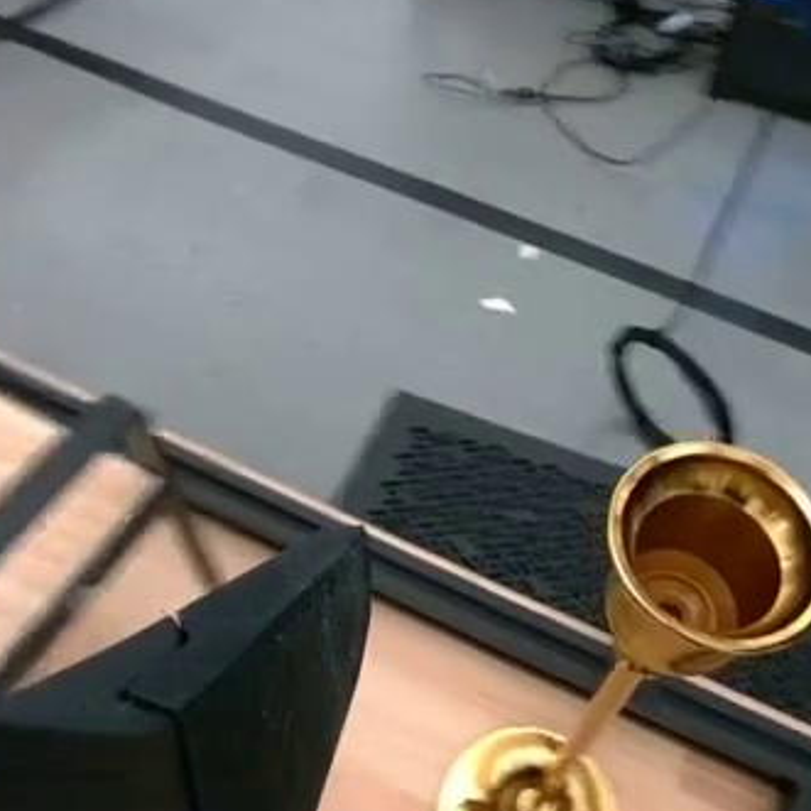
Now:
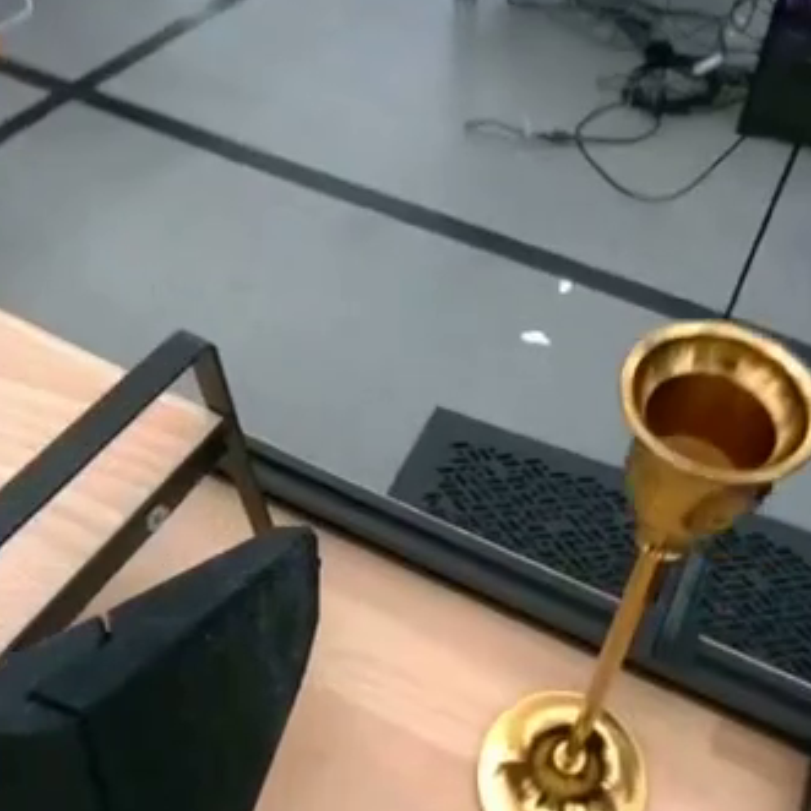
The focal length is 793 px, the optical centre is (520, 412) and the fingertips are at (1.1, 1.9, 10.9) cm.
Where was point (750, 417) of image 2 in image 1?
[756, 551]
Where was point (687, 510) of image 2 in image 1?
[674, 658]
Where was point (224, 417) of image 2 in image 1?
[162, 477]
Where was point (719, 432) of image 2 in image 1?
[717, 556]
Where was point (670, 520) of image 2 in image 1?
[652, 660]
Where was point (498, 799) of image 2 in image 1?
out of view
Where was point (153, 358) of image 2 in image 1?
[84, 425]
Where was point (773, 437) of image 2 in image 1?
[778, 587]
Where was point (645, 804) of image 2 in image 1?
out of view
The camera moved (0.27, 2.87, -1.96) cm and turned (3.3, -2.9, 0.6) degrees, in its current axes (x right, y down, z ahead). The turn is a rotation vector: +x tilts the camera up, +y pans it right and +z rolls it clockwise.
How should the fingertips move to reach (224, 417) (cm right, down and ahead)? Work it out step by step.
In image 1: (162, 477)
Lens distortion: small
With the camera's turn undone = (162, 477) rotated by (-3.3, 2.9, -0.6) degrees = (208, 525)
Disparity in y = 525 - 417 = 108 px
Pixels from centre = 525 - 412 = 113 px
Depth = (focal length × move down - pixels from centre × move ahead) / disparity = (793 × 2.87 - 113 × (-1.96)) / 108 = (2275.91 - (-221.48)) / 108 = 2497.39 / 108 = 23.1 cm
Right of the camera = (x - centre x) × depth / focal length = (224 - 520) × 23.1 / 793 = -8.6 cm
Down from the camera = (y - centre y) × depth / focal length = (417 - 412) × 23.1 / 793 = 0.1 cm
From the fingertips = (right, down, depth) - fingertips = (-8.6, 0.1, 23.1) - (1.1, 1.9, 10.9) = (-9.7, -1.8, 12.2) cm
If I closed now, would that point be between the fingertips? no
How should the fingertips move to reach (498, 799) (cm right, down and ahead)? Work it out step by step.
In image 1: out of view, so can't triangulate
Depth ≈ 30.1 cm
Right of the camera = (x - centre x) × depth / focal length = (498 - 520) × 30.1 / 793 = -0.8 cm
Down from the camera = (y - centre y) × depth / focal length = (799 - 412) × 30.1 / 793 = 14.7 cm
From the fingertips = (right, down, depth) - fingertips = (-0.8, 14.7, 30.1) - (1.1, 1.9, 10.9) = (-1.9, 12.8, 19.2) cm
If I closed now, would that point be between the fingertips? no
